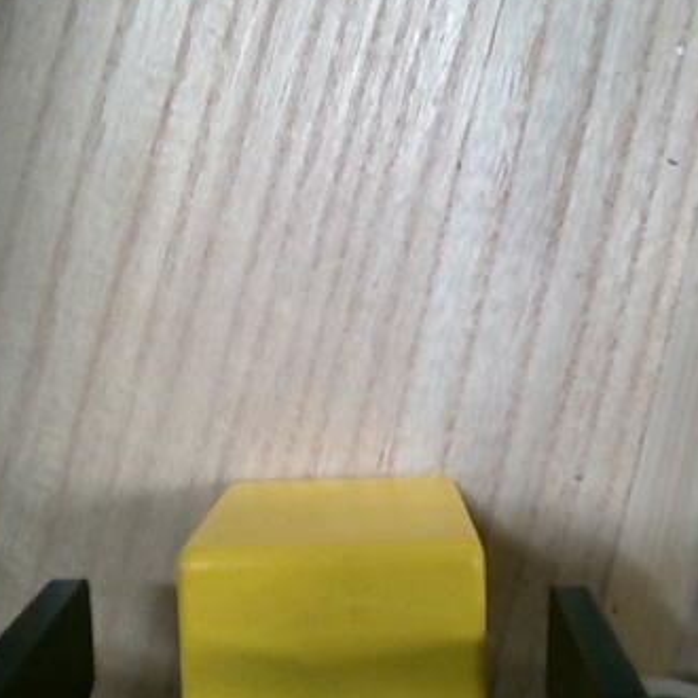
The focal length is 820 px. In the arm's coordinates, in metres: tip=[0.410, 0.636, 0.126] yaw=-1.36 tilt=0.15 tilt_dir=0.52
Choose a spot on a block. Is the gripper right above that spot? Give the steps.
Block: pixel (333, 648)
Spot straight below the gripper: (327, 610)
Offset right in the picture ≈ 0.004 m
Offset up in the picture ≈ 0.002 m
Picture right, in the arm's axes = (cos(yaw), sin(yaw)) = (cos(-1.36), sin(-1.36)) = (0.209, -0.978)
Picture up, in the arm's axes = (-sin(yaw), cos(yaw)) = (0.978, 0.209)
Move = offset right × picture right + offset up × picture up = 0.004 × (0.209, -0.978) + 0.002 × (0.978, 0.209) = (0.003, -0.003) m
Goal = tip + move = (0.410, 0.636) + (0.003, -0.003) = (0.413, 0.633) m
Distance to move = √(0.003² + (-0.003)²) = 0.004 m
Lined up (within 0.02 m)? 0.004 < 0.02, so yes
